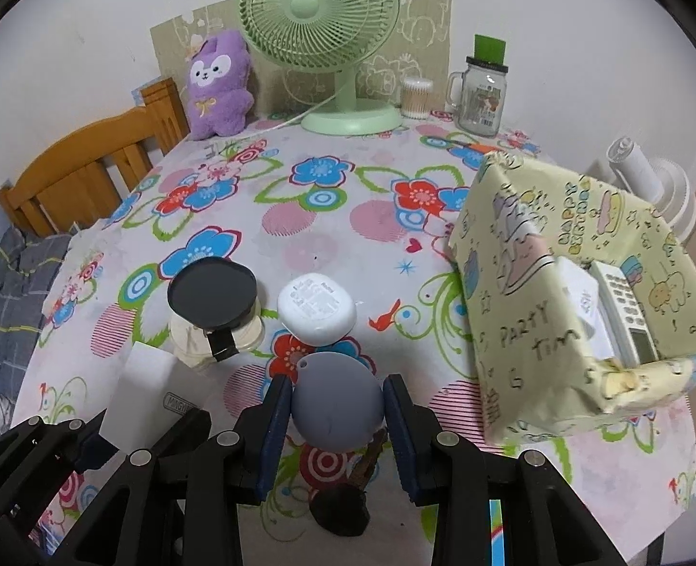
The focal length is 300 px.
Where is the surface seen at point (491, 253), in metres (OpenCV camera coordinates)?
(0.080, -0.018, 0.151)

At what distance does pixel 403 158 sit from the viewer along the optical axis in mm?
354

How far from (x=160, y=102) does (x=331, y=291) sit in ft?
1.950

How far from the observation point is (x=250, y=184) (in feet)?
1.066

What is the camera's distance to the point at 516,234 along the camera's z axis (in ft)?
0.390

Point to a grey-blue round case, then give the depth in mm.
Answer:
[337, 402], 106 mm

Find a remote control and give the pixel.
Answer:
(625, 306)

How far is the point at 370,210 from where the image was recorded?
27.9 cm

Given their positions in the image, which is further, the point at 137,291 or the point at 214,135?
the point at 214,135

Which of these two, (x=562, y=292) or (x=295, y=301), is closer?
(x=562, y=292)

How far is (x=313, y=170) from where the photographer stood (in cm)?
33.9

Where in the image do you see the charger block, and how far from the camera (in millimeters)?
(148,383), 88 millimeters

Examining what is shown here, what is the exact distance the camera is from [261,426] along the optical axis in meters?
0.080

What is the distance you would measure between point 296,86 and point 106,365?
1.859ft

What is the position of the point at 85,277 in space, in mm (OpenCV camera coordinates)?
(-308, -15, 245)

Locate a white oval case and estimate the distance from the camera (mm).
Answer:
[317, 306], 183 mm

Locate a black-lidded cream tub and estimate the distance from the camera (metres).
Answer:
(213, 294), 0.186 metres

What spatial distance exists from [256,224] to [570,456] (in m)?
0.321

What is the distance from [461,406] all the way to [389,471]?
0.190ft

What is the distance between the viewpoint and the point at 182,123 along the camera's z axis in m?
0.503

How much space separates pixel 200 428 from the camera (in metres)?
0.100

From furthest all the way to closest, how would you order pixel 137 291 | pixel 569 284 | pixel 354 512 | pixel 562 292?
pixel 137 291 > pixel 569 284 > pixel 354 512 > pixel 562 292
